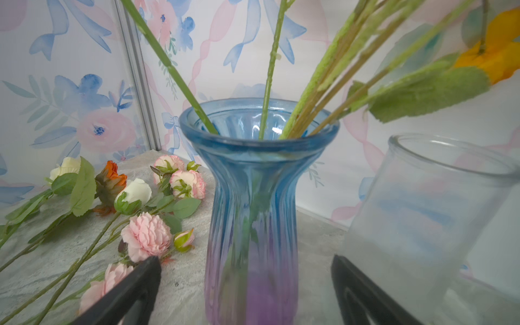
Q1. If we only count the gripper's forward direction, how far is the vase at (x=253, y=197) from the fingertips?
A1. ~1.4 inches.

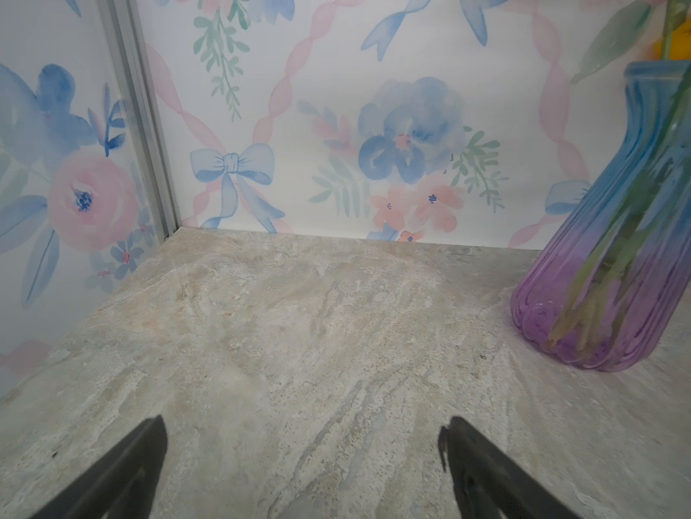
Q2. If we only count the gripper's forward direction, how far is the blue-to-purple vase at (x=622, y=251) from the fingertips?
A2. ~5.7 inches.

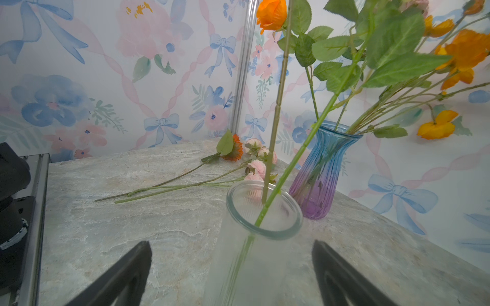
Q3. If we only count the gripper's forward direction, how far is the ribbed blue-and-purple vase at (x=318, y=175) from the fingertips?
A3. ~11.3 inches.

